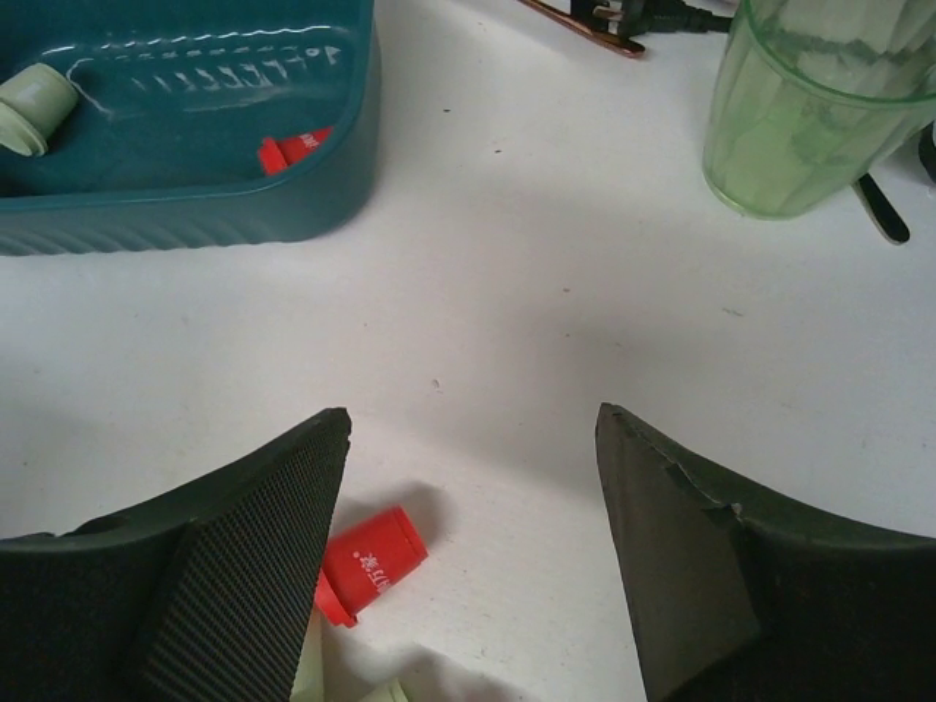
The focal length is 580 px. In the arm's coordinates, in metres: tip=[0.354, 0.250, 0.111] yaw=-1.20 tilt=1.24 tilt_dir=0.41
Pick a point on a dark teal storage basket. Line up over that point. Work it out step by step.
Dark teal storage basket: pixel (151, 167)
Going straight down, the gripper lands at: (485, 480)
Gap right in the image: about -0.178 m
Gap up in the image: about 0.167 m
Image right, in the arm's axes = (cos(yaw), sin(yaw)) = (cos(-1.20), sin(-1.20)) = (0.362, -0.932)
Image up, in the arm's axes = (-sin(yaw), cos(yaw)) = (0.932, 0.362)
Move = gap right * image right + gap up * image up = -0.178 * (0.362, -0.932) + 0.167 * (0.932, 0.362) = (0.091, 0.226) m
Goal = tip + move = (0.354, 0.250) + (0.091, 0.226) = (0.445, 0.476) m
Length of the move = sqrt(0.091^2 + 0.226^2) = 0.244 m
Lined up before moving (within 0.02 m)? 0.244 >= 0.02, so no
